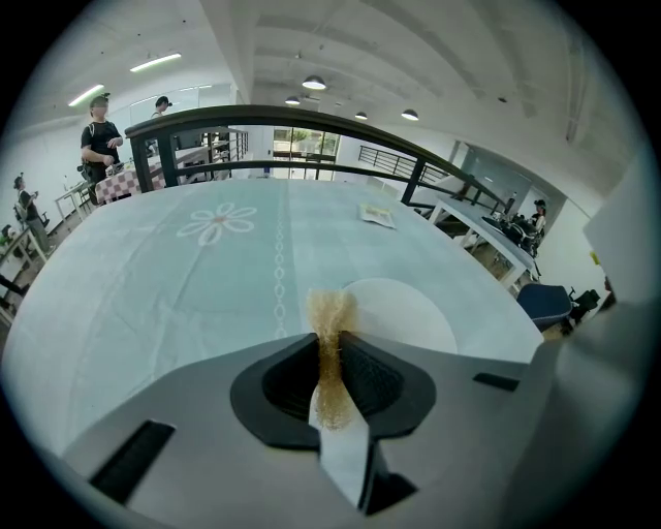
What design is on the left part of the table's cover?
It has a flower outline with looped petals.
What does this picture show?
A gripper holds a tan, bristly object over a table with a pale blue cover, in a bright white room with other tables and several people in the background.
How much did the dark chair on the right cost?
The photo doesn't show what the chair cost, so I can't tell.
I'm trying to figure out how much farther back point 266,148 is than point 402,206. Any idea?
Measured from the camera, point 266,148 sits behind point 402,206 by 394.3 cm.
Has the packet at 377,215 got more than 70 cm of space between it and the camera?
no
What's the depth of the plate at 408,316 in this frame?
The z-distance from the camera to the plate at 408,316 is 17.1 cm.
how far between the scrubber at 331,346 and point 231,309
The direct distance between the scrubber at 331,346 and point 231,309 works out to 11.0 cm.
